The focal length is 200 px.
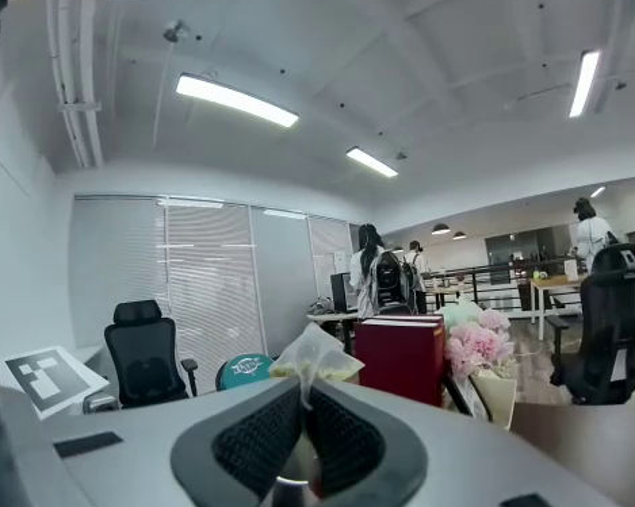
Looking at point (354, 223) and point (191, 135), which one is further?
point (354, 223)

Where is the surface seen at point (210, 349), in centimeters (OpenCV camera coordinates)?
(-128.6, 113.1, 209.8)

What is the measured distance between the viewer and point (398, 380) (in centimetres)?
33.6

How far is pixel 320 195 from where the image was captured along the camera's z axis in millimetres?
3923

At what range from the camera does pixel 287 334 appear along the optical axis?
110.47 inches

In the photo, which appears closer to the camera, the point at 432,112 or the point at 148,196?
the point at 148,196

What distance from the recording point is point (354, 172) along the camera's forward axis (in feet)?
13.701

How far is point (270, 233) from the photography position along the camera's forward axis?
9.957 ft

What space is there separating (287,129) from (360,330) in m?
3.452

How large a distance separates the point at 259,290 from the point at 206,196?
1.465 m

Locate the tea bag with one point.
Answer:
(314,353)

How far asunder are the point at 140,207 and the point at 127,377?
1937mm

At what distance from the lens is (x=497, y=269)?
11.566 feet

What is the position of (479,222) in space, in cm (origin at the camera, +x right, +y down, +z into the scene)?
(365.0, -79.0, 399.7)

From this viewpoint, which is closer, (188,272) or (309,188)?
(188,272)

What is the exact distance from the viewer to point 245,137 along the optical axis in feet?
9.818

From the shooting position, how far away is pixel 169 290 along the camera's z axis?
6.527 feet

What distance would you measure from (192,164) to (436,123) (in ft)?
13.290
